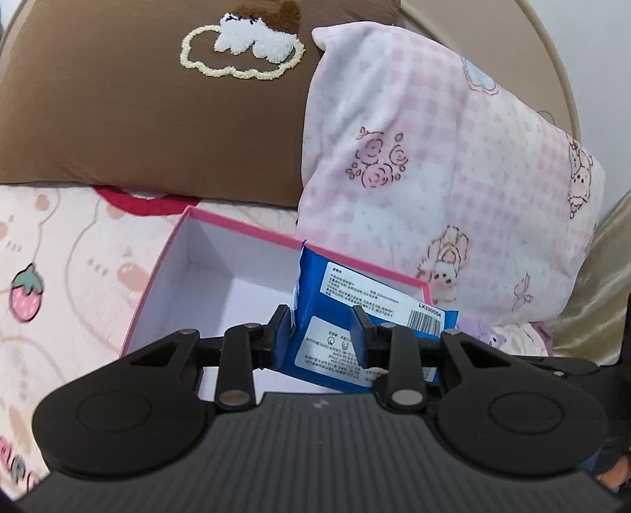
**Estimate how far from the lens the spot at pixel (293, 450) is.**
around 0.049 metres

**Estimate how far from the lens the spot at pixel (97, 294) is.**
around 0.276 metres

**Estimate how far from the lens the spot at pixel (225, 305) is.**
around 0.333 metres

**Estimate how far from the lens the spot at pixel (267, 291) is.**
around 0.368 metres

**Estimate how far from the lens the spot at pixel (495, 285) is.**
around 0.389 metres

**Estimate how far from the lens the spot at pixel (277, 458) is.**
around 0.046 metres

